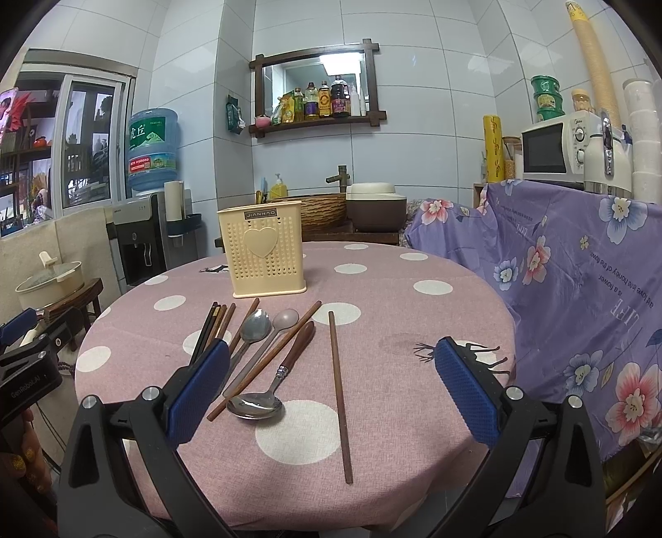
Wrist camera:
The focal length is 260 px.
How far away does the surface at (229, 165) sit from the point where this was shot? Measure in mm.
1141 millimeters.

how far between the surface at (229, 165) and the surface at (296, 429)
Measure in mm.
My estimate is 1262 millimeters.

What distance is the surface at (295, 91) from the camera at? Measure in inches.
Estimated at 45.0 inches.

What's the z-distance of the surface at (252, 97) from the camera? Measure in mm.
Approximately 1244 millimeters.

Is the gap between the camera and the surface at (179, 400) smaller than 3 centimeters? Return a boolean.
false

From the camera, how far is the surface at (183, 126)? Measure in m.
The camera is 0.966 meters from the surface at (183, 126).

